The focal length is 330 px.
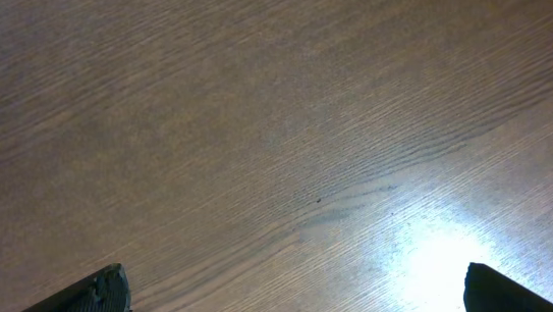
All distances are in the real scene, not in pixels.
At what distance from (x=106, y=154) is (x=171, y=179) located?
53 mm

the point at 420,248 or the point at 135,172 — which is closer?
the point at 135,172

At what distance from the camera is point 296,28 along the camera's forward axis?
0.888ft

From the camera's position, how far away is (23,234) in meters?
0.256

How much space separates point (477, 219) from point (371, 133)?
0.131m

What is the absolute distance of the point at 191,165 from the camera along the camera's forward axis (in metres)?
0.267

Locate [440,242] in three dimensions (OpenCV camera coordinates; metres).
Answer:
(0.150, 0.079, 0.293)

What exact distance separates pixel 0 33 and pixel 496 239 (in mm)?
444

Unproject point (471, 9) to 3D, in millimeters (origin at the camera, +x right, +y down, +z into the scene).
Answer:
(172, -129, 286)

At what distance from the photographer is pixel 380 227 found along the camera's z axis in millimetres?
286

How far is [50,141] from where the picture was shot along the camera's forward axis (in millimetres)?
255

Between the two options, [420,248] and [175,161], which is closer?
[175,161]

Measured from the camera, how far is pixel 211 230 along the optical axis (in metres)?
0.271

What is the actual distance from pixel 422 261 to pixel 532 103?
0.179 meters

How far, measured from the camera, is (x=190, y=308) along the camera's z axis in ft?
0.893

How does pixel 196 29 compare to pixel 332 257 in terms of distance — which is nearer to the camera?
pixel 196 29

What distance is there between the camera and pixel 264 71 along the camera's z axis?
0.269m

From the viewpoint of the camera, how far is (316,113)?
27.6cm

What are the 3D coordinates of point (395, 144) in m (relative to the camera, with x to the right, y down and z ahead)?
(0.104, -0.010, 0.284)

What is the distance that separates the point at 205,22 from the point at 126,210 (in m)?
0.160

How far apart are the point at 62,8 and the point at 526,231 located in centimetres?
44.0
